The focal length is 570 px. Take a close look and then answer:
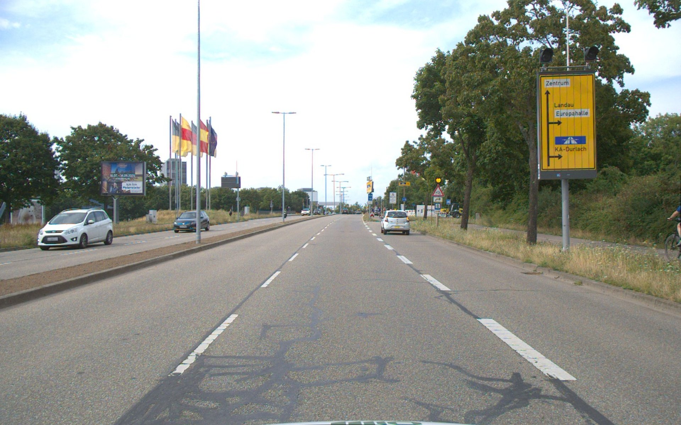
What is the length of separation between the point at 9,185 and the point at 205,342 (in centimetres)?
7149

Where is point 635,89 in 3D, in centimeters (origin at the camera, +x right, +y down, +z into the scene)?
(984, -388, 1950)

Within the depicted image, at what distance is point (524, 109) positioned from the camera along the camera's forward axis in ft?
75.6

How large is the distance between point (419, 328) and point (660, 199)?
18.9 metres

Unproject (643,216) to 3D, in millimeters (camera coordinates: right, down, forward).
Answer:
(12732, 317, 24467)

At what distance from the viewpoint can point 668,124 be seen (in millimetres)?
69384

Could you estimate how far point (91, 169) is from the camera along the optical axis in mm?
69562

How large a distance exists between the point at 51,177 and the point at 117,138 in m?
9.29

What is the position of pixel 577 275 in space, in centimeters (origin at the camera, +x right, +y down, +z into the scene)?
(549, 150, 1360)

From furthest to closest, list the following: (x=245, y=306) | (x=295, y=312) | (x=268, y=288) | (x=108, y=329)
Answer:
(x=268, y=288) > (x=245, y=306) > (x=295, y=312) > (x=108, y=329)

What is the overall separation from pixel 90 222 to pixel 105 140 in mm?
51971

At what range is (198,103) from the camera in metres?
23.5

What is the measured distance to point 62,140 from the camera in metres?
74.3

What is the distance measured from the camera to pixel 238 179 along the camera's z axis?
77.8 m

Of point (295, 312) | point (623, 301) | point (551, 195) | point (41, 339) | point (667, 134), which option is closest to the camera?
point (41, 339)

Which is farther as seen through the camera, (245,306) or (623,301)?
(623,301)

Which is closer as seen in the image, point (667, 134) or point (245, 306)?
point (245, 306)

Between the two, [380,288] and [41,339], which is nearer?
[41,339]

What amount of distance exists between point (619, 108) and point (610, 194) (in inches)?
483

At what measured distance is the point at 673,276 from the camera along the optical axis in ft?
37.3

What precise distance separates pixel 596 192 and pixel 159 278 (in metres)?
27.2

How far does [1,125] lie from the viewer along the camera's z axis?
6869 centimetres

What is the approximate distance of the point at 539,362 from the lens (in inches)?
237
